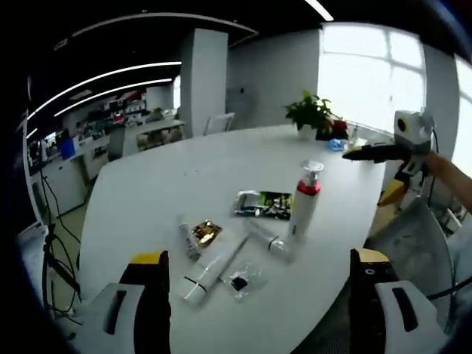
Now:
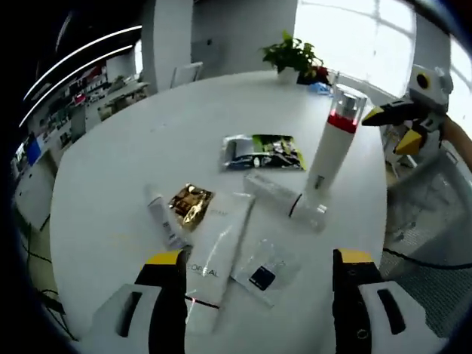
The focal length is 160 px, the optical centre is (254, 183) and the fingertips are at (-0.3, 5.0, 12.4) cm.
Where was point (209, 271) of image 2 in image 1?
[208, 270]
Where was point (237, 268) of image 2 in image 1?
[225, 274]
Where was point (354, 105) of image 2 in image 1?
[315, 176]
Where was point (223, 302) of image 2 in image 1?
[210, 290]
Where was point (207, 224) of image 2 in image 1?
[213, 245]
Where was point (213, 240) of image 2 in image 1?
[215, 255]
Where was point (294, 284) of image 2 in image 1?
[261, 291]
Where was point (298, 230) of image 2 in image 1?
[273, 260]
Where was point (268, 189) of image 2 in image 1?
[256, 230]
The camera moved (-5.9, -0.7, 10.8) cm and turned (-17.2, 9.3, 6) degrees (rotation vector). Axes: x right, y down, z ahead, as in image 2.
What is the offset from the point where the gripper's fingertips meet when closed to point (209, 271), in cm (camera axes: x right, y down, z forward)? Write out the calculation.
Match in image 1: (208, 270)
Lens distortion: too large to triangulate
Depth ≈ 13.0 cm
Right of the camera ≈ -4.2 cm
Down from the camera ≈ 8.2 cm
Offset = (right, down, depth) - fingertips = (-4.2, 8.2, 13.0) - (-0.3, 5.0, 12.4) = (-3.9, 3.2, 0.6) cm
Between the fingers? no
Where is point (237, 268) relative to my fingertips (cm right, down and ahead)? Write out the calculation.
Match in image 1: (225, 274)
Lens distortion: too large to triangulate
Depth ≈ 15.8 cm
Right of the camera ≈ -1.8 cm
Down from the camera ≈ 9.3 cm
Offset = (right, down, depth) - fingertips = (-1.8, 9.3, 15.8) - (-0.3, 5.0, 12.4) = (-1.5, 4.3, 3.4) cm
Between the fingers? no
